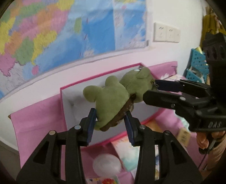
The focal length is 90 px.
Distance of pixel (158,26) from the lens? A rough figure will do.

24 cm

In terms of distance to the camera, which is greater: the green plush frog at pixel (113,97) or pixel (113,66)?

Pixel (113,66)

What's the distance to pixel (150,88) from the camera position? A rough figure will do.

11 cm

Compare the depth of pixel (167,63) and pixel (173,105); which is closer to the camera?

Pixel (173,105)

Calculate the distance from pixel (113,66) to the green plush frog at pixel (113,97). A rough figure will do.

21 cm

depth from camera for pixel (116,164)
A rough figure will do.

10 cm

